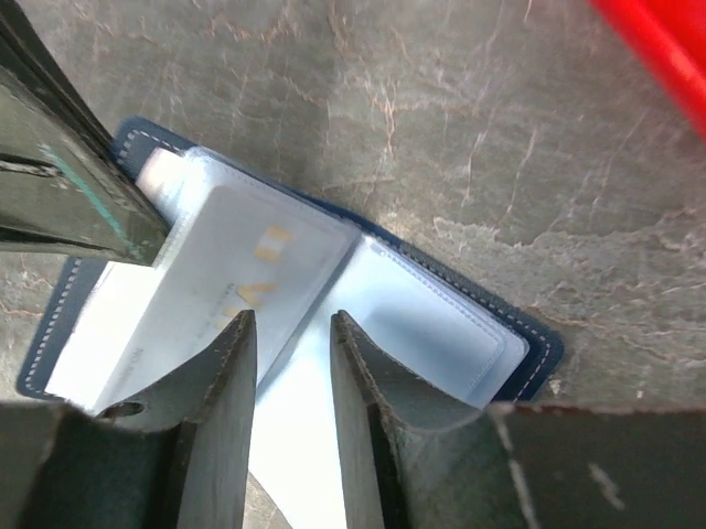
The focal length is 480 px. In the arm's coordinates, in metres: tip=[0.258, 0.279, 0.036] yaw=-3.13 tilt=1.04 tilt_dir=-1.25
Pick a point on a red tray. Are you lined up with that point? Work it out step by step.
Red tray: pixel (697, 39)
Going straight down, the gripper lands at: (316, 317)
Error right in the picture ≈ 0.101 m
Error up in the picture ≈ 0.060 m
Picture right, in the arm's axes = (cos(yaw), sin(yaw)) = (cos(-3.13), sin(-3.13)) = (-1.000, -0.012)
Picture up, in the arm's axes = (-sin(yaw), cos(yaw)) = (0.012, -1.000)
Move = error right · picture right + error up · picture up = 0.101 · (-1.000, -0.012) + 0.060 · (0.012, -1.000) = (-0.100, -0.061) m
Target = tip + move = (0.258, 0.279) + (-0.100, -0.061) = (0.158, 0.218) m
Distance to move = √((-0.100)² + (-0.061)²) = 0.117 m
Lined up (within 0.02 m)? 0.117 ≥ 0.02, so no
